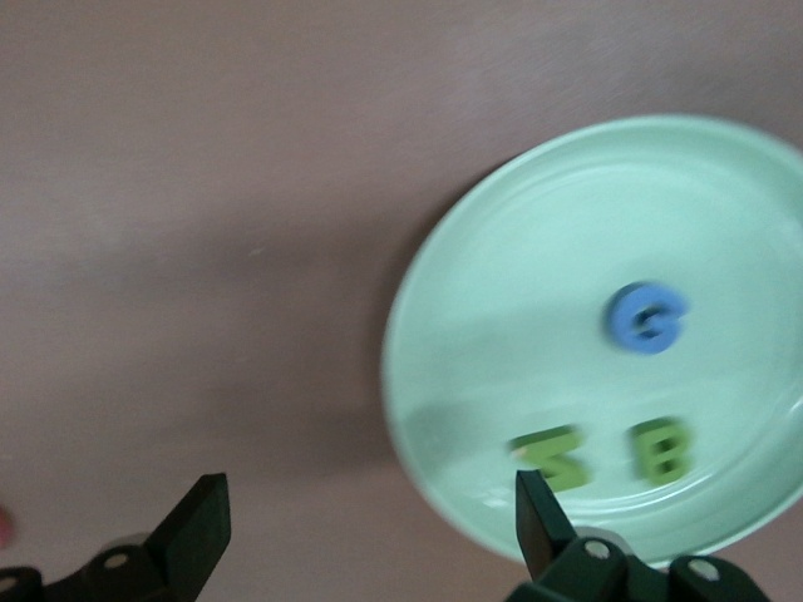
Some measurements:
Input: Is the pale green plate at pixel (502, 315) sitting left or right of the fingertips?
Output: right
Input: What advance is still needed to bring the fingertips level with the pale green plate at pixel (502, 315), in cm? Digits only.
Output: 5.4
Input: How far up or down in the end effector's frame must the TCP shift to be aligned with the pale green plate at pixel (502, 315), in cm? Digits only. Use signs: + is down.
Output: -4.8
